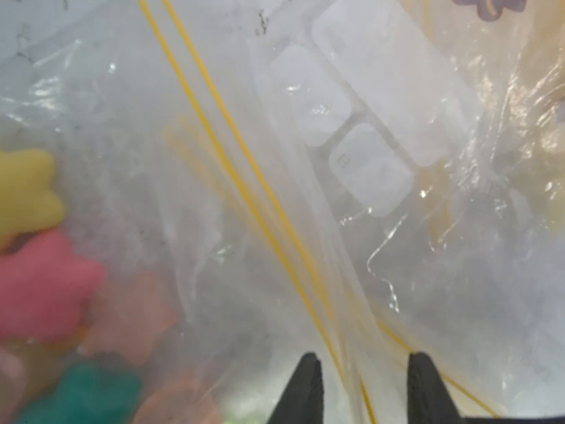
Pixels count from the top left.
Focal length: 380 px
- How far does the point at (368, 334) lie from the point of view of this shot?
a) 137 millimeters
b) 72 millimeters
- a
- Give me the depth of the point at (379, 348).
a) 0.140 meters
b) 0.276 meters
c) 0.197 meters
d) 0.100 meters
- a
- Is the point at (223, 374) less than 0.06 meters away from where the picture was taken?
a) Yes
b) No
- b
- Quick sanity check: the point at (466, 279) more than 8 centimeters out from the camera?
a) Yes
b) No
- a
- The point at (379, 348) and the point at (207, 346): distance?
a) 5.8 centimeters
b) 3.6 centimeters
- a
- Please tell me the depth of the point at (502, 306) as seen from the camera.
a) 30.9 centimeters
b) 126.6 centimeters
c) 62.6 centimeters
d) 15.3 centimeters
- d
